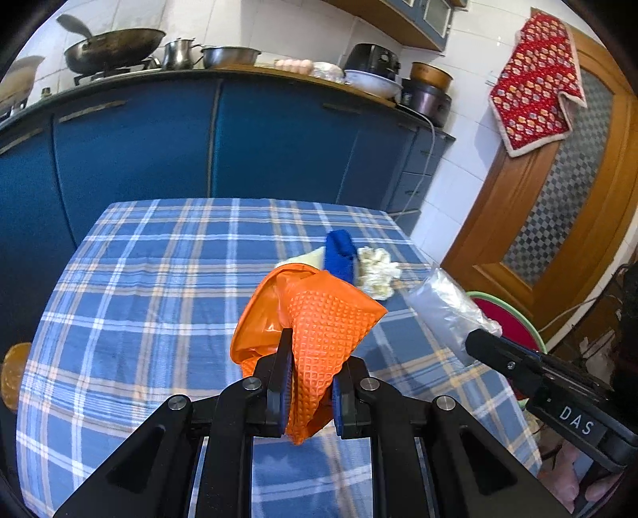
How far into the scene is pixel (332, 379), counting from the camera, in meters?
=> Looks like 0.089m.
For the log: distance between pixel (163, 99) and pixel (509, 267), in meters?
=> Around 1.561m.
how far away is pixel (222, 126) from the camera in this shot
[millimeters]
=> Around 466mm.
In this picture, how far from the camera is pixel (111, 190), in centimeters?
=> Maybe 38.2cm.
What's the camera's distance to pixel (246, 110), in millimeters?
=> I'd estimate 472mm.
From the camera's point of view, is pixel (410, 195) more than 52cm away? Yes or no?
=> Yes
